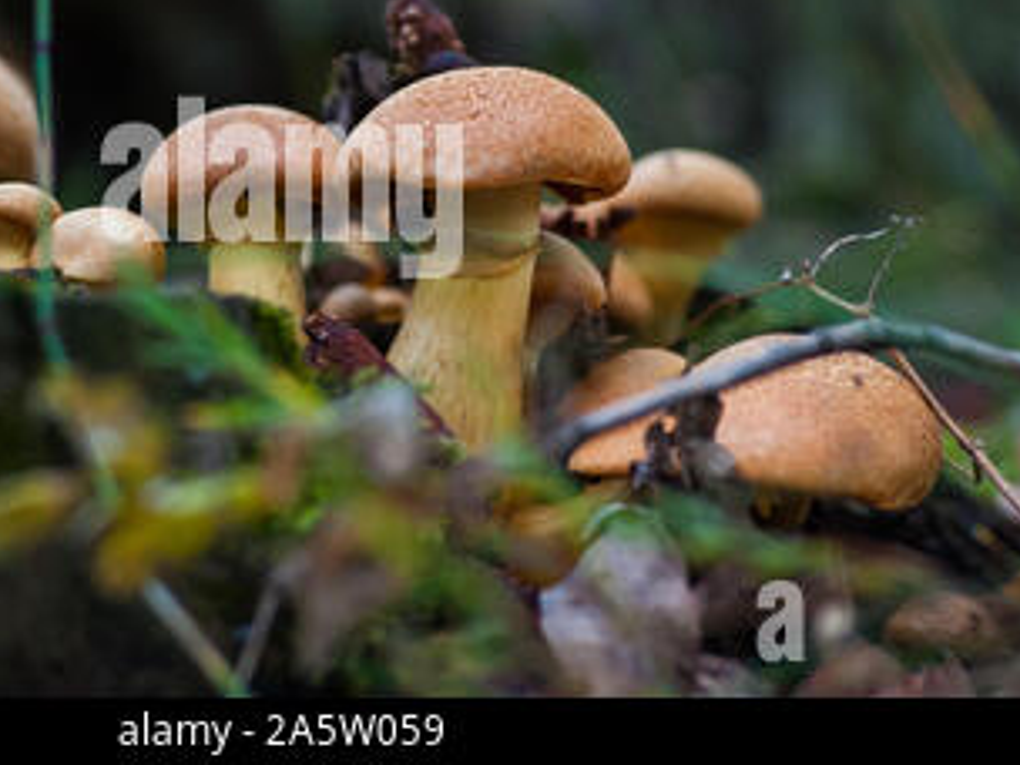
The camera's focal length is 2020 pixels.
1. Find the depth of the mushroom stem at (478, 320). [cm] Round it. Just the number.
51
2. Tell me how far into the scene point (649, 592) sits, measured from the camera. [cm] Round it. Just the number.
43
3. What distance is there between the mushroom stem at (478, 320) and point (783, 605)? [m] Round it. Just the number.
0.10
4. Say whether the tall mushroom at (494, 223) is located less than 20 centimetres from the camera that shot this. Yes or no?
no
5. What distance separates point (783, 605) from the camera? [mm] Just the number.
454
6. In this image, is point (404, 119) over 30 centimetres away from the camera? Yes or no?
yes
